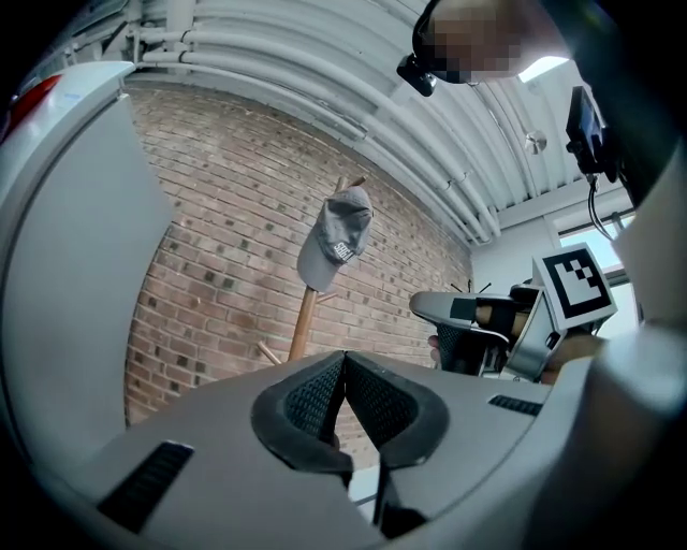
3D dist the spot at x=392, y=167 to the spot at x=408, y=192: 0.3 m
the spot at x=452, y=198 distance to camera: 1.3 m
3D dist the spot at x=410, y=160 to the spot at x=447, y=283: 1.1 m
